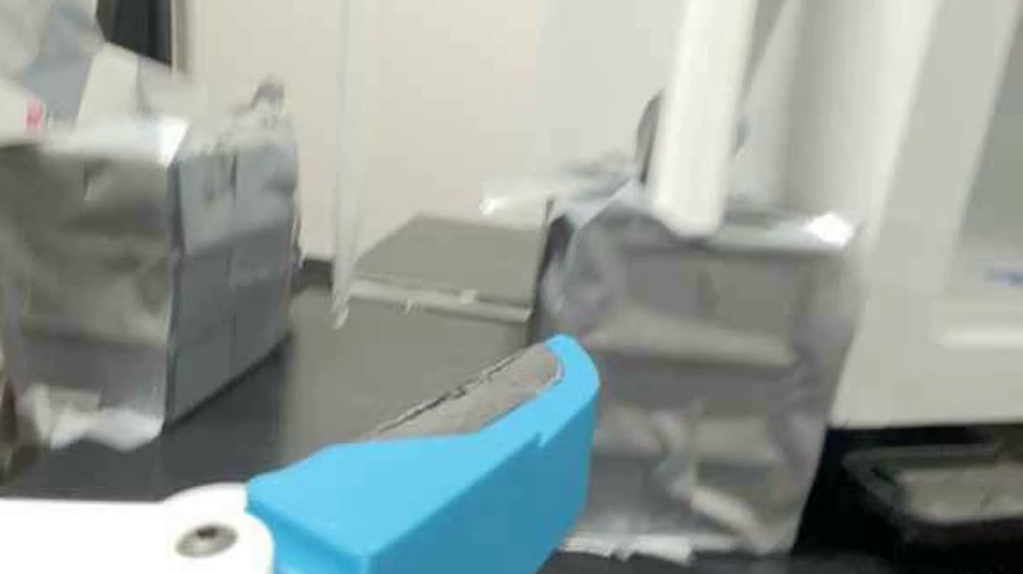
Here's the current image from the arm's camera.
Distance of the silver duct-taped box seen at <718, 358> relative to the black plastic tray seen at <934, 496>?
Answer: 0.091 m
